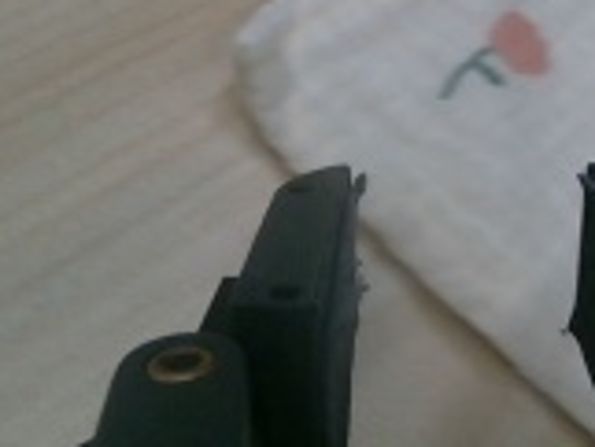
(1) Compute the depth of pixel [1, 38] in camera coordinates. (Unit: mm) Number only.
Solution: 142
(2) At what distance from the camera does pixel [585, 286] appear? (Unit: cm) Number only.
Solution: 9.6
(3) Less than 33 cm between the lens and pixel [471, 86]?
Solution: Yes
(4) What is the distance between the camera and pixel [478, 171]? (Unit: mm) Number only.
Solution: 146
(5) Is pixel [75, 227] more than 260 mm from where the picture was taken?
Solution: No
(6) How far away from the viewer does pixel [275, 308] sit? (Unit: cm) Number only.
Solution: 7.4
